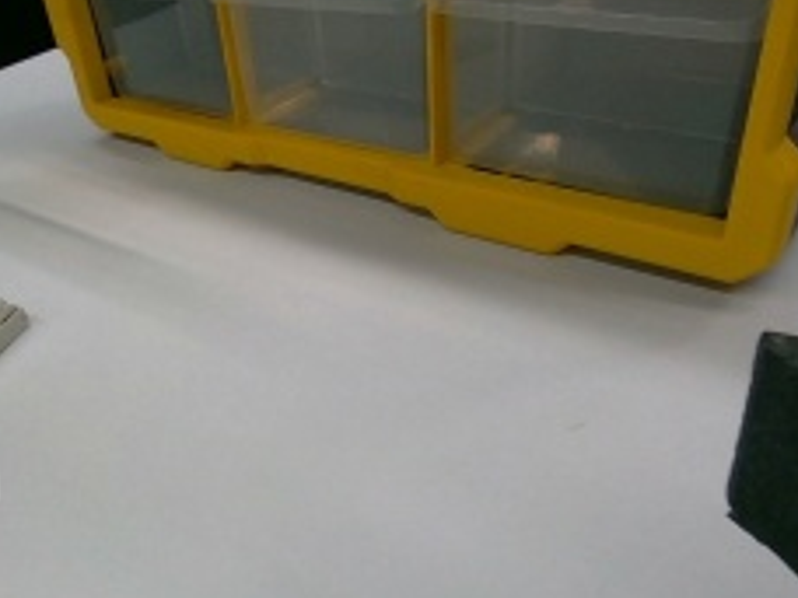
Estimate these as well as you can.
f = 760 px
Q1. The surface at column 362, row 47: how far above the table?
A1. ~7.1 cm

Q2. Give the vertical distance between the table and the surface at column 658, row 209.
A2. ~2.5 cm

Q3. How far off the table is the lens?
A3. ~17.0 cm

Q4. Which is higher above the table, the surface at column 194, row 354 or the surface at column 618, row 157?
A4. the surface at column 618, row 157

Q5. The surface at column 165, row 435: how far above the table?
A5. ~0.0 cm

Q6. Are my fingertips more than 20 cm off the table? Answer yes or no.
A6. no

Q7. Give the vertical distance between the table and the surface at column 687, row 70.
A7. ~7.5 cm

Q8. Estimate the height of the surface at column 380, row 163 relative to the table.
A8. ~2.4 cm

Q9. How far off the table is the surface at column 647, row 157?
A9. ~4.1 cm

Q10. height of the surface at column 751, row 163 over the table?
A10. ~5.3 cm

